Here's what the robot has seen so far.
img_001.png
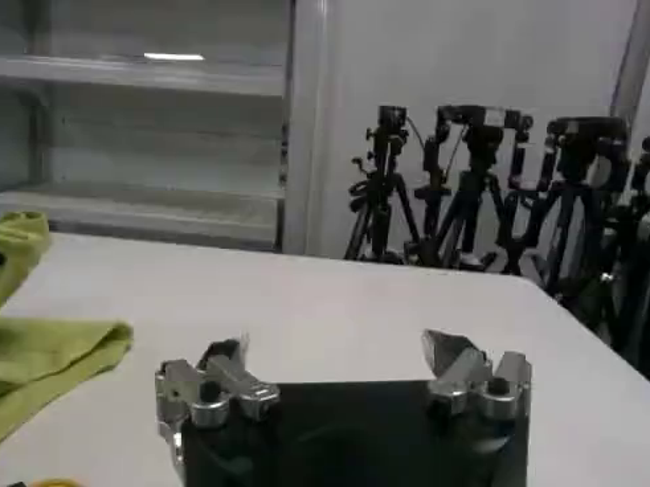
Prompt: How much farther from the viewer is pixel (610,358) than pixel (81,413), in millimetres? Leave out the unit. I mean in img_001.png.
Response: 139

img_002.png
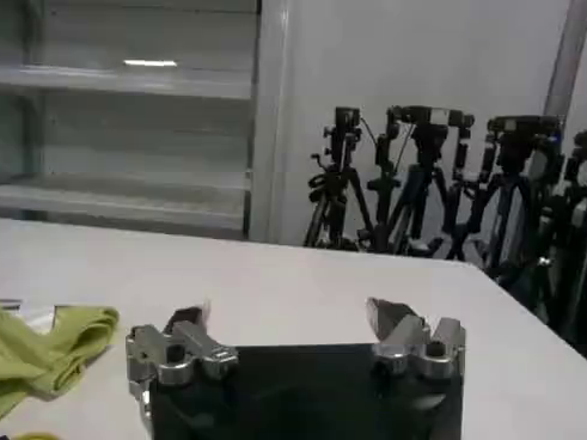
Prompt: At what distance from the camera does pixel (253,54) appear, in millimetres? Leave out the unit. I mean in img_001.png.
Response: 1423

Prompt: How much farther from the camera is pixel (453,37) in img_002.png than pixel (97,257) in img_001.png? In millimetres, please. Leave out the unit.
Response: 893

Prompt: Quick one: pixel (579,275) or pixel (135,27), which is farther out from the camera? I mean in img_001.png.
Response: pixel (135,27)

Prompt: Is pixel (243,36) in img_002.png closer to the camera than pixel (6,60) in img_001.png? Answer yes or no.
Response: no

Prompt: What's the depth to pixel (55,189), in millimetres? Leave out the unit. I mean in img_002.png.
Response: 1309

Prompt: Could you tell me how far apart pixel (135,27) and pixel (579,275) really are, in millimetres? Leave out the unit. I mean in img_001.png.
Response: 1534

